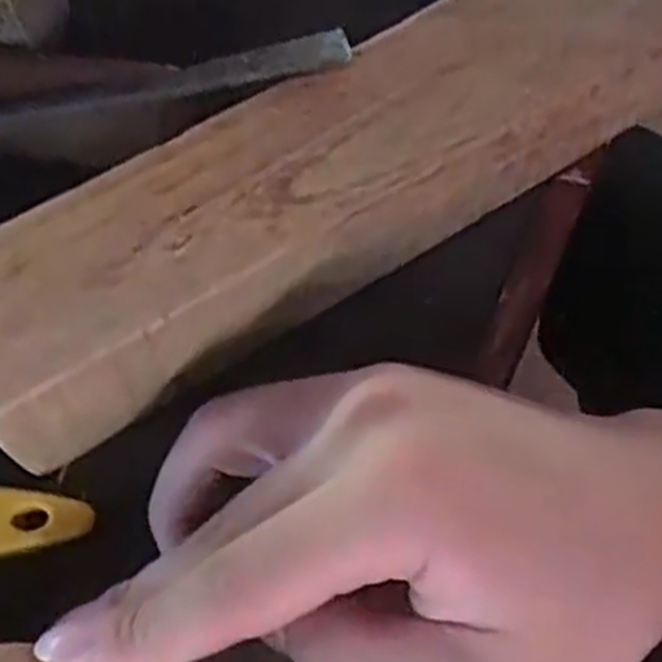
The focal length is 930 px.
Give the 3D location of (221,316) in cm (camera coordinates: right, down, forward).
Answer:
(-2.7, -0.4, 23.0)

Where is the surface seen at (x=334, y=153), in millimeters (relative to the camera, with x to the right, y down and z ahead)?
(1, -45, 236)

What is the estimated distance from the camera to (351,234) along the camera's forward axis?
236mm

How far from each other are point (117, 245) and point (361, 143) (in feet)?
0.218

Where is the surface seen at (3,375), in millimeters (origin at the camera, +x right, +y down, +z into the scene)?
(-74, 10, 211)

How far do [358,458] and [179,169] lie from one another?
90mm

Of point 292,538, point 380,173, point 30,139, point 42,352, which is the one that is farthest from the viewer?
point 30,139

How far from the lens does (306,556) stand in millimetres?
187

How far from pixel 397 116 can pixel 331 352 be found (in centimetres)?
7.3

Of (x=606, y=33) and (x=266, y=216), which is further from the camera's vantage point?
(x=606, y=33)

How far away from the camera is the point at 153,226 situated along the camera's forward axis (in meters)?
0.229

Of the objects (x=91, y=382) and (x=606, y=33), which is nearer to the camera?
(x=91, y=382)

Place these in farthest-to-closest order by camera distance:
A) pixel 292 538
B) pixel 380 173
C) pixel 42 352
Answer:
pixel 380 173, pixel 42 352, pixel 292 538

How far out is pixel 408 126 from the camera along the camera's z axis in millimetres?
239

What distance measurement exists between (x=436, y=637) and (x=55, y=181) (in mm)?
170

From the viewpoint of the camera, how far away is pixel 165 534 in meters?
0.227

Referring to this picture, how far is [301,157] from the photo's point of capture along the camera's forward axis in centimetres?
23.4

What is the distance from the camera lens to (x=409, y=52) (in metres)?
0.245

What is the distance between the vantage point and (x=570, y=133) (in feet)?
0.880

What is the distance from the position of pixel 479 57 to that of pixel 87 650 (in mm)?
174

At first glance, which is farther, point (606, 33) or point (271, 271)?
point (606, 33)

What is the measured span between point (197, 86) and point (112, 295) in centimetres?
6.5

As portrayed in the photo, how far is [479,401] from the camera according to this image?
213 mm
